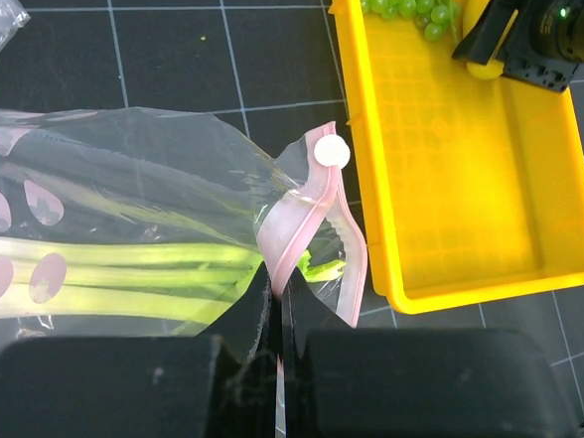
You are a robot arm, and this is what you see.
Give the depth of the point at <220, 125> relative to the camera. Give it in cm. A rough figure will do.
36 cm
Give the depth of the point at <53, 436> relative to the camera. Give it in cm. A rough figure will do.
3 cm
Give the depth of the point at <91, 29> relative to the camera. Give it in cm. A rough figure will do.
35 cm
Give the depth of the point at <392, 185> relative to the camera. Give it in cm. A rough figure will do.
40 cm
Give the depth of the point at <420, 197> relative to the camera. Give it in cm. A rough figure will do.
41 cm
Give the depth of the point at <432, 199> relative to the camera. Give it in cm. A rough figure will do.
41 cm
